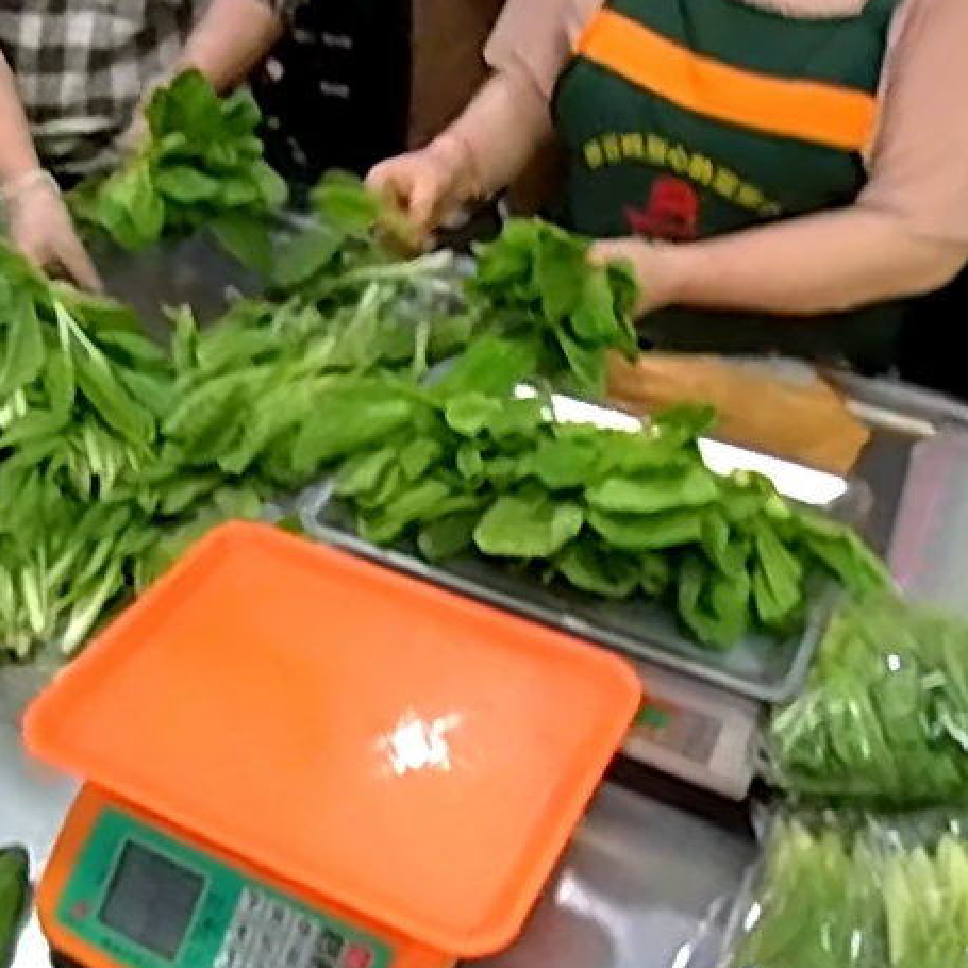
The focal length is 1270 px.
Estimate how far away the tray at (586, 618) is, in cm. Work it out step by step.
Opposite edges: (298, 496), (805, 677)
Physical size: about 36.4 cm
Apparent size = sqrt((805 - 298)^2 + (677 - 496)^2) = 538 px
Depth = focal length * physical size / apparent size = 1270 * 36.4 / 538 = 85.9 cm
